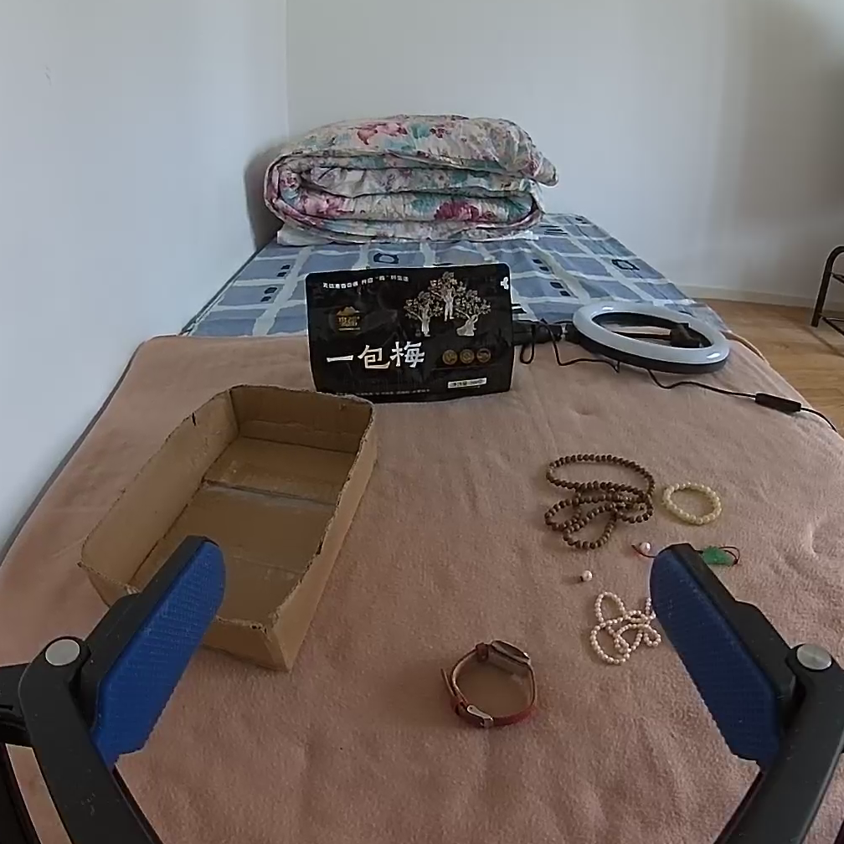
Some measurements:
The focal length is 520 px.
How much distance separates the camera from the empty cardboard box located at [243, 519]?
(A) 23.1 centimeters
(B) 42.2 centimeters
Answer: B
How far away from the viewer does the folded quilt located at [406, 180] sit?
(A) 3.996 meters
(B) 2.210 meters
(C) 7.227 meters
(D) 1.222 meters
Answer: D
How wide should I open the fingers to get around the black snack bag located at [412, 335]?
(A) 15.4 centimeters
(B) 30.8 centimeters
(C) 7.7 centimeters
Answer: A
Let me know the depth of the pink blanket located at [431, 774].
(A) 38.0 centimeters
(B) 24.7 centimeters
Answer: B
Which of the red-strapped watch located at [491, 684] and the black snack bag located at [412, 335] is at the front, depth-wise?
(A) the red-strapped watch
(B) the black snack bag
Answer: A
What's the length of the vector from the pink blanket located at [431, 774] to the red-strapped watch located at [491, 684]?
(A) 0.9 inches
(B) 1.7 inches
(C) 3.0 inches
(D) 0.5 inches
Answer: C
